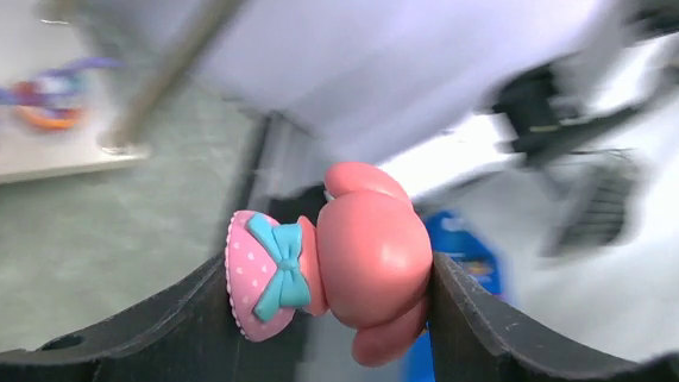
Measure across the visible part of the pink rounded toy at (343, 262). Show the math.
Physical span ~ 5.5 cm
Endpoints: (226, 251), (429, 271)
Span in the image = sqrt((429 - 226)**2 + (271 - 251)**2) = 204 px
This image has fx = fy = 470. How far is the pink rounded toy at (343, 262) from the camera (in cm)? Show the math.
Depth = focal length * physical span / span in the image = 470 * 5.5 / 204 = 12.7 cm
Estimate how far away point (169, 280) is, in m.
0.508
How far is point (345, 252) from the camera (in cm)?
12.5
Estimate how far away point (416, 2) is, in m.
0.659
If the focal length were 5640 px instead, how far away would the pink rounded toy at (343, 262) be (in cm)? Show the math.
Depth = focal length * physical span / span in the image = 5640 * 5.5 / 204 = 152.1 cm
